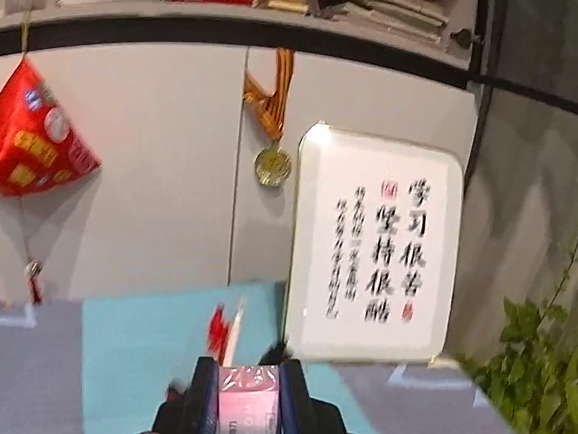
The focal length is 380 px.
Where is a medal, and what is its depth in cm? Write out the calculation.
Pixel: (274, 166)
Endpoints: (273, 144), (273, 186)
Size in pixels = 186 - 144 = 42 px
Real size ≈ 7.1 cm
Depth = focal length · real size / size in pixels = 380 · 7.1 / 42 = 64.2 cm
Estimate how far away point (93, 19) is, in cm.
44.3
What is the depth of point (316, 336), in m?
0.388
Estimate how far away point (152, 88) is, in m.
0.513
